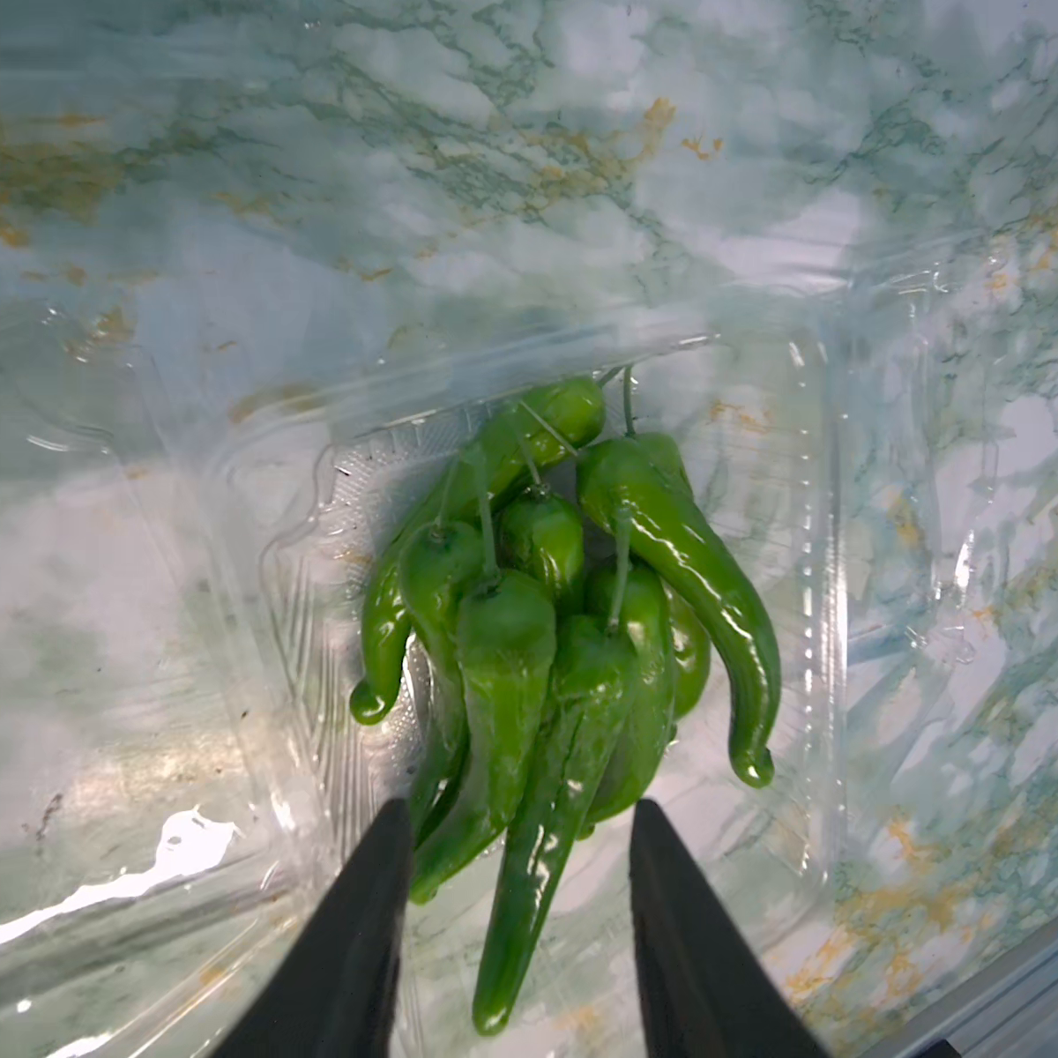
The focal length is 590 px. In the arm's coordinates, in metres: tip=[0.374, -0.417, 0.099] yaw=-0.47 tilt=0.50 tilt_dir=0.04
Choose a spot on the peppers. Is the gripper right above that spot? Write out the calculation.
Peppers: at (542, 641)
Where the gripper would land: (395, 649)
Offset right in the picture ≈ 0.025 m
Offset up in the picture ≈ 0.012 m
Picture right, in the arm's axes = (cos(yaw), sin(yaw)) = (cos(-0.47), sin(-0.47)) = (0.892, -0.453)
Picture up, in the arm's axes = (-sin(yaw), cos(yaw)) = (0.453, 0.892)
Move = offset right · picture right + offset up · picture up = 0.025 · (0.892, -0.453) + 0.012 · (0.453, 0.892) = (0.028, -0.001) m
New position = tip + move = (0.374, -0.417) + (0.028, -0.001) = (0.402, -0.418) m
Distance to move = √(0.028² + (-0.001)²) = 0.028 m
Lined up (within 0.02 m)? 0.028 ≥ 0.02, so no
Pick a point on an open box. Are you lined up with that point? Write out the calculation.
Open box: at (824, 550)
Where the gripper would land: (395, 649)
Offset right in the picture ≈ 0.167 m
Offset up in the picture ≈ 0.000 m
Picture right, in the arm's axes = (cos(yaw), sin(yaw)) = (cos(-0.47), sin(-0.47)) = (0.892, -0.453)
Picture up, in the arm's axes = (-sin(yaw), cos(yaw)) = (0.453, 0.892)
Move = offset right · picture right + offset up · picture up = 0.167 · (0.892, -0.453) + 0.000 · (0.453, 0.892) = (0.149, -0.076) m
New position = tip + move = (0.374, -0.417) + (0.149, -0.076) = (0.523, -0.493) m
Distance to move = √(0.149² + (-0.076)²) = 0.167 m
Lined up (within 0.02 m)? 0.167 ≥ 0.02, so no
